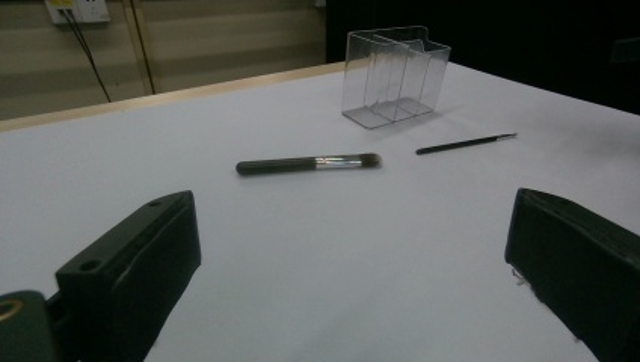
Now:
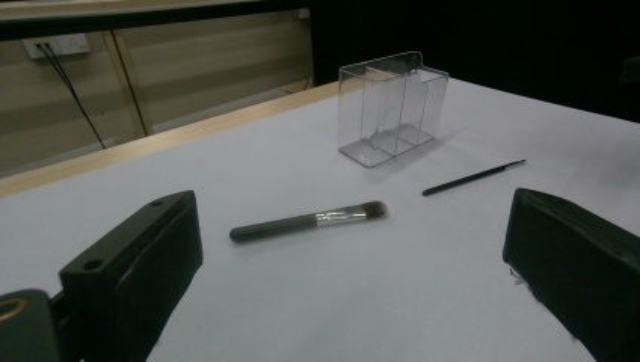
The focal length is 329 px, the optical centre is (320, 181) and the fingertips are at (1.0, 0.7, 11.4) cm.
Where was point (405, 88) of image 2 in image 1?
[408, 59]
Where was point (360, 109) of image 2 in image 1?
[364, 77]
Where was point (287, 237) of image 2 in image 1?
[288, 174]
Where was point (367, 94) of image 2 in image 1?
[373, 62]
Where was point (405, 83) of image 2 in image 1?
[409, 55]
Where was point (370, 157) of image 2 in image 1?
[371, 121]
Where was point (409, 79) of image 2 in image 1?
[413, 51]
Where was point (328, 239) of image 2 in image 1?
[326, 180]
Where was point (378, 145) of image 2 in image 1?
[379, 112]
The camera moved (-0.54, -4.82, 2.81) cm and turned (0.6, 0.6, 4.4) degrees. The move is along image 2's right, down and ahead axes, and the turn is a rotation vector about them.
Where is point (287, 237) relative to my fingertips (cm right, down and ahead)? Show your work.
Same point in image 1: (288, 174)
Lens distortion: small
Without the rotation = (288, 174) rotated by (-0.6, -0.6, -4.4) degrees = (284, 180)
Shift in y = 180 - 237 = -57 px
Pixels from centre = 180 - 181 = -1 px
Depth = (focal length × move down - pixels from centre × move ahead) / shift = (329 × (-4.82) - (-1) × 2.81) / (-57) = (-1585.78 - (-2.81)) / (-57) = -1582.97 / (-57) = 27.8 cm
Right of the camera = (x - centre x) × depth / focal length = (287 - 320) × 27.8 / 329 = -2.8 cm
Down from the camera = (y - centre y) × depth / focal length = (237 - 181) × 27.8 / 329 = 4.7 cm
From the fingertips = (right, down, depth) - fingertips = (-2.8, 4.7, 27.8) - (1.0, 0.7, 11.4) = (-3.8, 4.0, 16.4) cm
Would the fingertips close on that exact spot? no
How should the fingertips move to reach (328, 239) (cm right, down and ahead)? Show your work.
Same point in image 1: (326, 180)
Lens distortion: small
Without the rotation = (326, 180) rotated by (-0.6, -0.6, -4.4) degrees = (323, 183)
Shift in y = 183 - 239 = -56 px
Pixels from centre = 183 - 181 = 2 px
Depth = (focal length × move down - pixels from centre × move ahead) / shift = (329 × (-4.82) - 2 × 2.81) / (-56) = (-1585.78 - 5.62) / (-56) = -1591.4 / (-56) = 28.4 cm
Right of the camera = (x - centre x) × depth / focal length = (328 - 320) × 28.4 / 329 = 0.7 cm
Down from the camera = (y - centre y) × depth / focal length = (239 - 181) × 28.4 / 329 = 5.0 cm
From the fingertips = (right, down, depth) - fingertips = (0.7, 5.0, 28.4) - (1.0, 0.7, 11.4) = (-0.3, 4.3, 17.0) cm
Would the fingertips close on that exact spot? no
